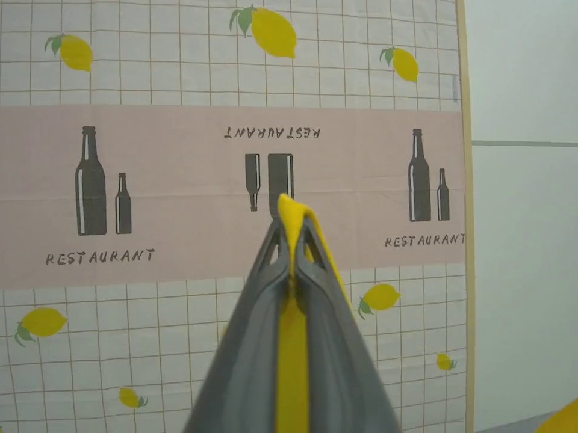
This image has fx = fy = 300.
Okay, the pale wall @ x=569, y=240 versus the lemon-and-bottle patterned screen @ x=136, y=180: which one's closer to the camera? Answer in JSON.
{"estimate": "lemon-and-bottle patterned screen"}
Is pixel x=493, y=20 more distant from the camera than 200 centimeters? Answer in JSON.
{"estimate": false}
